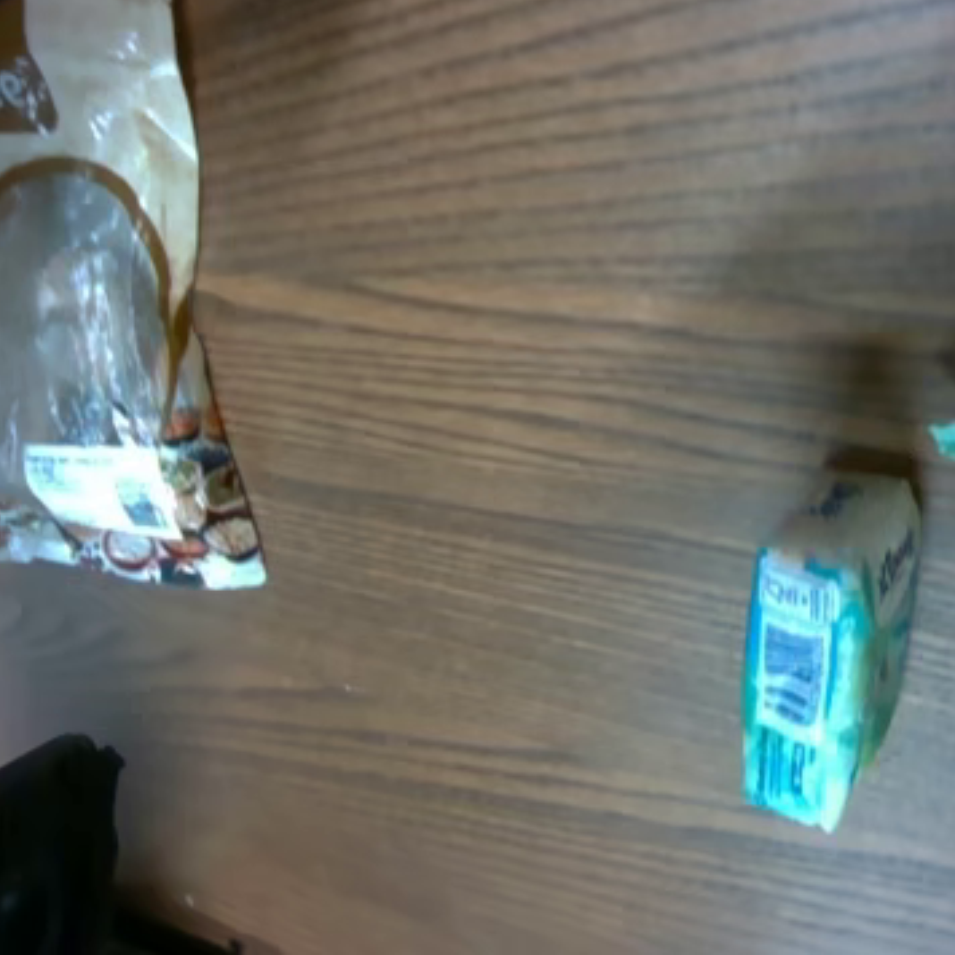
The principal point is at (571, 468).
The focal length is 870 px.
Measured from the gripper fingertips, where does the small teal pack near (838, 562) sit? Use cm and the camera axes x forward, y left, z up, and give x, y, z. (8.6, -5.5, 1.5)
